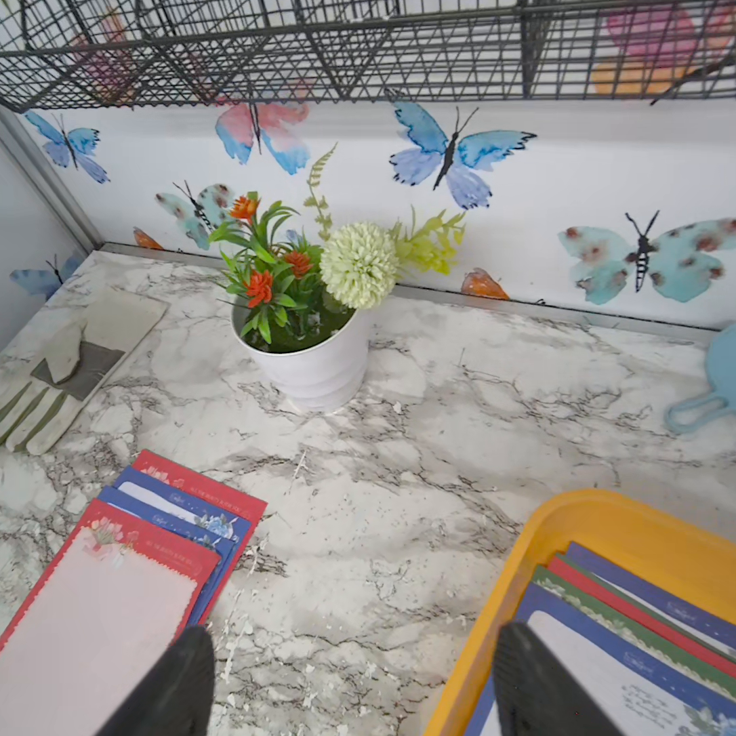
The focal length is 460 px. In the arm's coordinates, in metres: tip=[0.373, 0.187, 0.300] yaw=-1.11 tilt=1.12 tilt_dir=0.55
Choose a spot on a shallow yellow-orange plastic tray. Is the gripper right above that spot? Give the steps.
Shallow yellow-orange plastic tray: pixel (707, 573)
Spot straight below the gripper: (420, 733)
Error right in the picture ≈ 0.199 m
Error up in the picture ≈ 0.080 m
Picture right, in the arm's axes = (cos(yaw), sin(yaw)) = (cos(-1.11), sin(-1.11)) = (0.445, -0.896)
Picture up, in the arm's axes = (-sin(yaw), cos(yaw)) = (0.896, 0.445)
Move = error right * picture right + error up * picture up = 0.199 * (0.445, -0.896) + 0.080 * (0.896, 0.445) = (0.160, -0.143) m
New position = tip + move = (0.373, 0.187) + (0.160, -0.143) = (0.533, 0.044) m
Length of the move = sqrt(0.160^2 + (-0.143)^2) = 0.215 m
Lined up (within 0.02 m)? 0.215 >= 0.02, so no
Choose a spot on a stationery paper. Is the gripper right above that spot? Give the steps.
Stationery paper: pixel (101, 615)
Spot straight below the gripper: (420, 733)
Error right in the picture ≈ -0.274 m
Error up in the picture ≈ 0.082 m
Picture right, in the arm's axes = (cos(yaw), sin(yaw)) = (cos(-1.11), sin(-1.11)) = (0.445, -0.896)
Picture up, in the arm's axes = (-sin(yaw), cos(yaw)) = (0.896, 0.445)
Move = error right * picture right + error up * picture up = -0.274 * (0.445, -0.896) + 0.082 * (0.896, 0.445) = (-0.048, 0.282) m
New position = tip + move = (0.373, 0.187) + (-0.048, 0.282) = (0.325, 0.469) m
Length of the move = sqrt((-0.048)^2 + 0.282^2) = 0.286 m
Lined up (within 0.02 m)? 0.286 >= 0.02, so no
